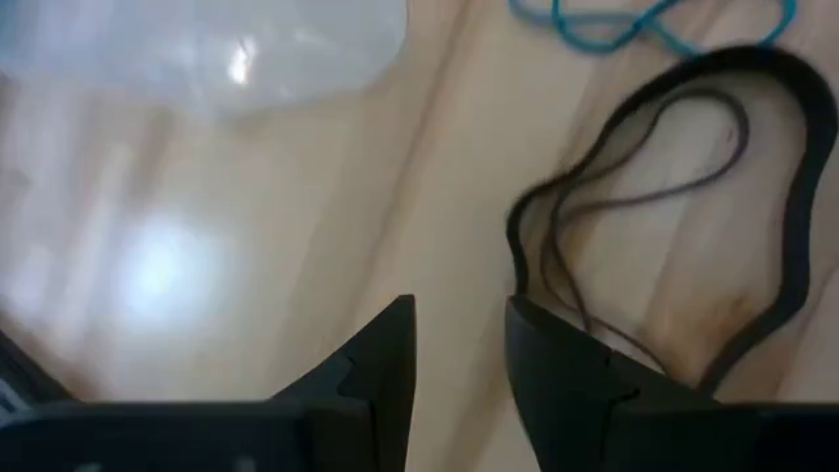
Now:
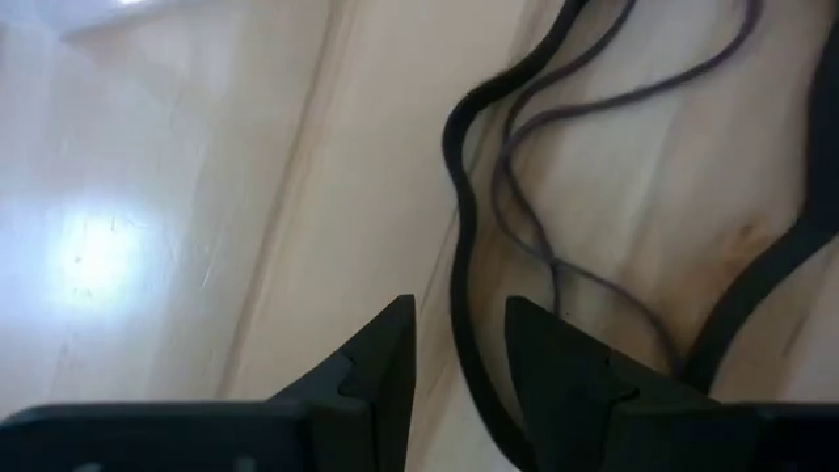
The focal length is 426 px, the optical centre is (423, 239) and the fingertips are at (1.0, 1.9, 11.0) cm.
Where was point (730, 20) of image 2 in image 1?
[726, 146]
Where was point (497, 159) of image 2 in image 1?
[546, 235]
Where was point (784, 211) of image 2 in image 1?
[767, 290]
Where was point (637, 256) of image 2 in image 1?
[652, 319]
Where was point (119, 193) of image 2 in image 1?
[232, 229]
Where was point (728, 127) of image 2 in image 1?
[724, 224]
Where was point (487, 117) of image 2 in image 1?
[539, 203]
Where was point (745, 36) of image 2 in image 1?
[737, 157]
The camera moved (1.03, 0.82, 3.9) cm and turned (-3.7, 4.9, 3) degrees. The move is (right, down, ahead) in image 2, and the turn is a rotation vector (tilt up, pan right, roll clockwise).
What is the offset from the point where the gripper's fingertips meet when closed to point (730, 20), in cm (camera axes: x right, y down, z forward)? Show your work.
In image 1: (726, 146)
Lens distortion: small
With the camera's turn undone = (726, 146) rotated by (3.7, -4.9, -3) degrees = (673, 108)
Disparity in y = 108 - 20 = 88 px
Pixels from centre = 108 - 239 = -131 px
Depth = (focal length · move down - pixels from centre · move ahead) / disparity = (426 · 0.82 - (-131) · 3.9) / 88 = (349.32 - (-510.9)) / 88 = 860.22 / 88 = 9.8 cm
Right of the camera ≈ 7.2 cm
Down from the camera ≈ -5.1 cm
From the fingertips = (right, down, depth) - fingertips = (7.2, -5.1, 9.8) - (1.0, 1.9, 11.0) = (6.2, -7.0, -1.2) cm
Between the fingers? no
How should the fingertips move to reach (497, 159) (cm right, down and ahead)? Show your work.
In image 1: (546, 235)
Lens distortion: small
With the camera's turn undone = (546, 235) rotated by (3.7, -4.9, -3) degrees = (507, 202)
Disparity in y = 202 - 159 = 43 px
Pixels from centre = 202 - 239 = -37 px
Depth = (focal length · move down - pixels from centre · move ahead) / disparity = (426 · 0.82 - (-37) · 3.9) / 43 = (349.32 - (-144.3)) / 43 = 493.62 / 43 = 11.5 cm
Right of the camera = (x - centre x) · depth / focal length = (497 - 423) · 11.5 / 426 = 2.0 cm
Down from the camera = (y - centre y) · depth / focal length = (159 - 239) · 11.5 / 426 = -2.2 cm
From the fingertips = (right, down, depth) - fingertips = (2.0, -2.2, 11.5) - (1.0, 1.9, 11.0) = (1.0, -4.1, 0.5) cm
Between the fingers? no
